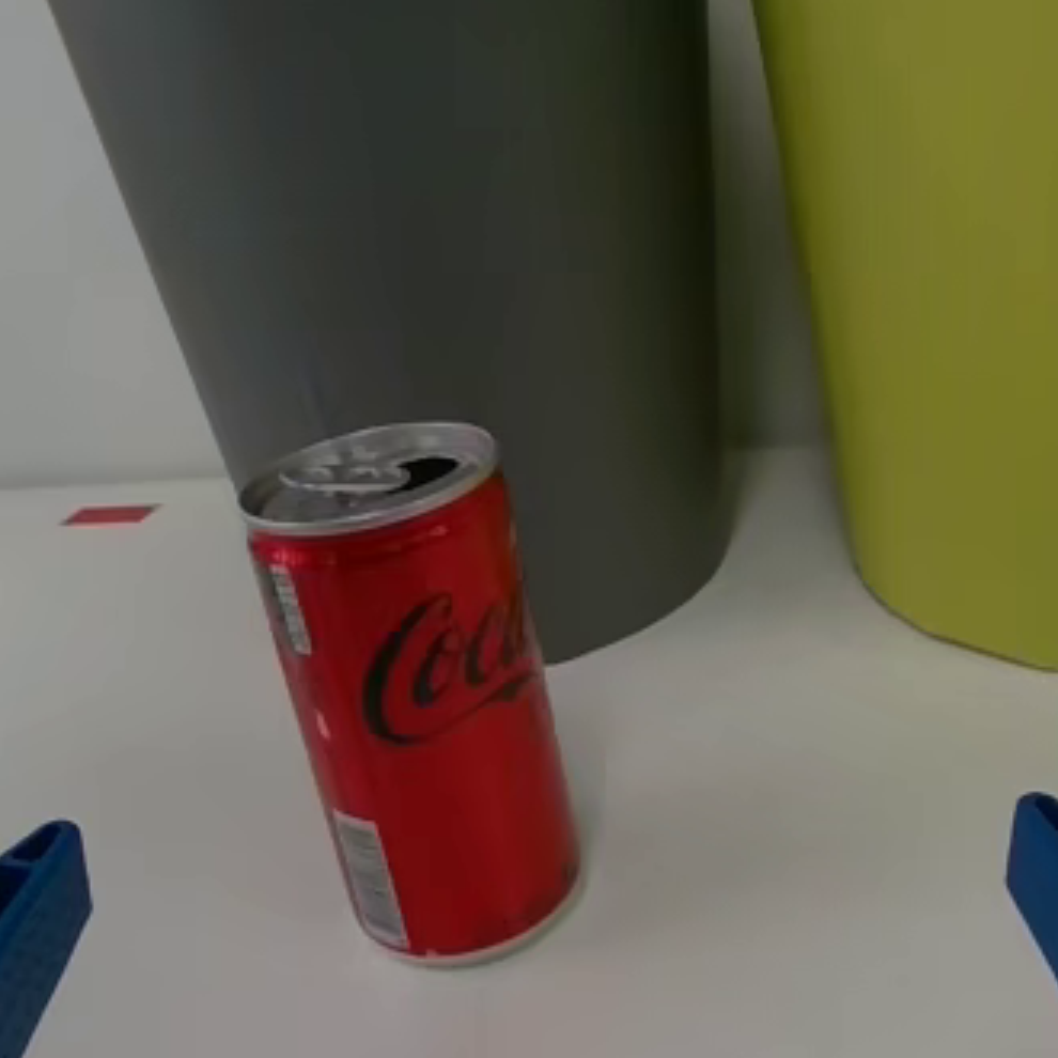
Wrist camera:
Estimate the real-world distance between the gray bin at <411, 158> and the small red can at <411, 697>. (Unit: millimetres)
143mm
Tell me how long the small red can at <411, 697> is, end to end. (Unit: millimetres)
113mm
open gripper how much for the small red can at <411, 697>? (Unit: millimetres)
48mm
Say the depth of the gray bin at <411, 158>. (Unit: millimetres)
312mm
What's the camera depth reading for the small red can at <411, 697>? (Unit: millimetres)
236mm
